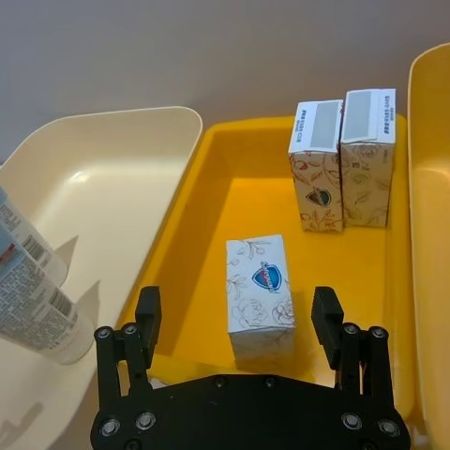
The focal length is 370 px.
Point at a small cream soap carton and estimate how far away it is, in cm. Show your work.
Position in the image: (258, 294)
Endpoints: (251, 239), (265, 357)
Size in pixels = sqrt((265 - 251)^2 + (357 - 239)^2) = 119 px
Actual size: about 6.9 cm
Distance = focal length * actual size / size in pixels = 370 * 6.9 / 119 = 21.5 cm
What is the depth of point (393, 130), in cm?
25.0
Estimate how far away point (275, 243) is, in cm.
22.2
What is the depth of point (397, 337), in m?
0.200
